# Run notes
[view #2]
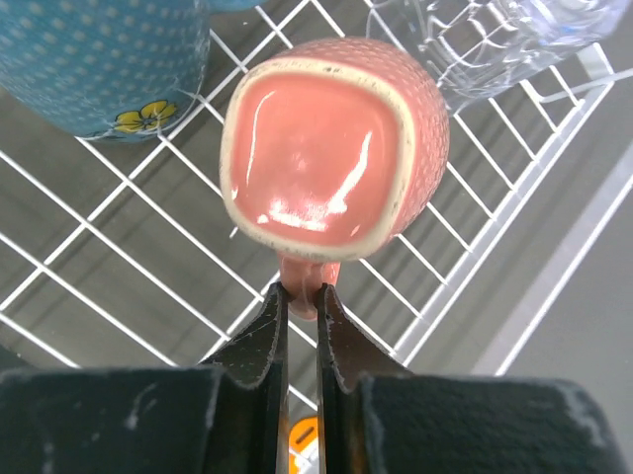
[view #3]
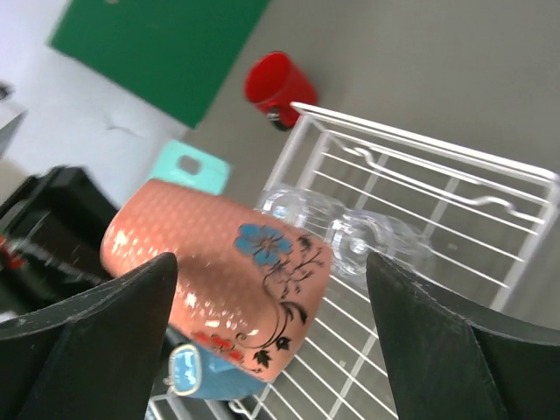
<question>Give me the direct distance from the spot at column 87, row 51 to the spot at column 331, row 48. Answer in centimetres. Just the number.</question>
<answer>40.4</answer>
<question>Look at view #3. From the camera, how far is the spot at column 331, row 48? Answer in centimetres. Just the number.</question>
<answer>56.1</answer>
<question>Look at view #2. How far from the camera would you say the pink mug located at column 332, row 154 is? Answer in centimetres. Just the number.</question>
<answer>8.9</answer>
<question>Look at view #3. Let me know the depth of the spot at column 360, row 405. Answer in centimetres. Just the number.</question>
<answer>38.0</answer>
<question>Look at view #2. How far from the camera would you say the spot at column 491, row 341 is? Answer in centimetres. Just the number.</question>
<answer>29.9</answer>
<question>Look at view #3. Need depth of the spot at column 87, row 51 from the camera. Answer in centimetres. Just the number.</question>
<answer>56.2</answer>
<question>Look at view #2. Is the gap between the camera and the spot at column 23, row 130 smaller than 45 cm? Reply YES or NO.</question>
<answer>YES</answer>
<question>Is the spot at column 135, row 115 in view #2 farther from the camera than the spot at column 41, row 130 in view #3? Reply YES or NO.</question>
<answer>NO</answer>
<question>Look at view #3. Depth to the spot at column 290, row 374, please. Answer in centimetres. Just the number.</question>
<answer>44.1</answer>
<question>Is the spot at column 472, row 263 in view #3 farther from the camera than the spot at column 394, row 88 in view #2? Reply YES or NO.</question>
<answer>YES</answer>
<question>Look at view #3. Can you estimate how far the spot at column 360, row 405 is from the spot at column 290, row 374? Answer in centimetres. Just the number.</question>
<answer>9.7</answer>
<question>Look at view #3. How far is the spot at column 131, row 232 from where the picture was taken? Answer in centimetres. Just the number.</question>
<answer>15.8</answer>
